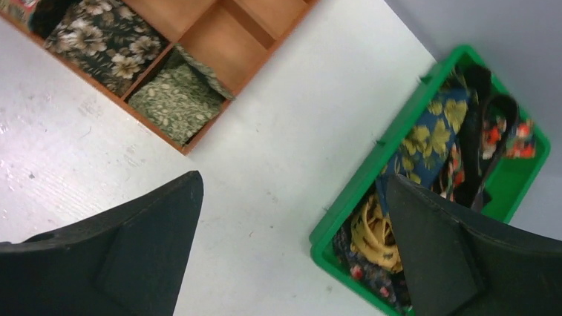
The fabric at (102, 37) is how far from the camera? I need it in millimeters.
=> 311 millimetres
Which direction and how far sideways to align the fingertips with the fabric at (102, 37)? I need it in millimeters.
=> left: 189 millimetres
